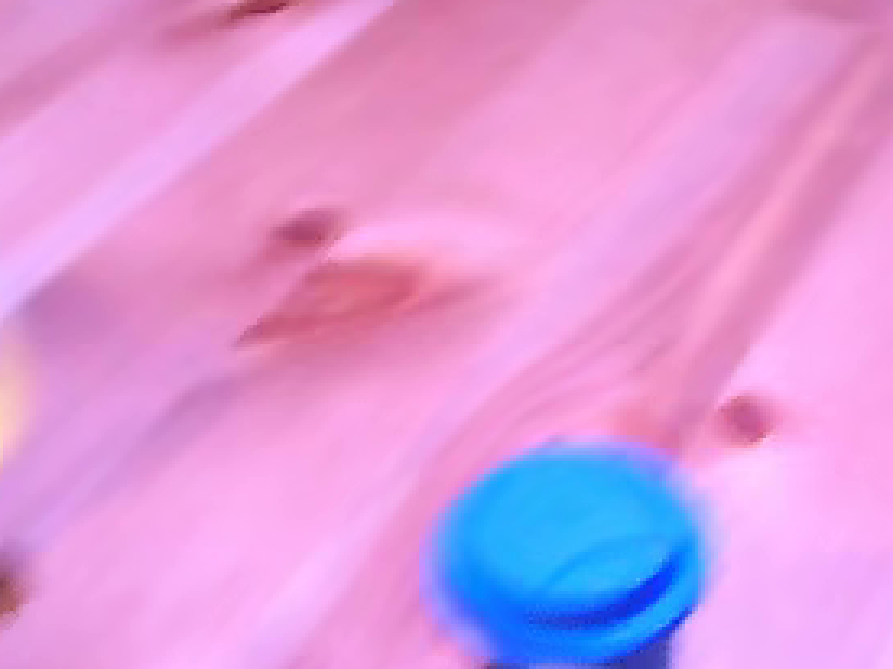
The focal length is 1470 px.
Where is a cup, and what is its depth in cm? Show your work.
Position in the image: (573, 550)
Opposite edges: (487, 656), (703, 551)
Size in pixels = sqrt((703 - 487)^2 + (656 - 551)^2) = 240 px
Real size ≈ 3.1 cm
Depth = focal length * real size / size in pixels = 1470 * 3.1 / 240 = 19.0 cm
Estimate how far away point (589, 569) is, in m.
0.184
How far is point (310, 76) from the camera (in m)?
0.358
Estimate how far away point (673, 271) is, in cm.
30.0
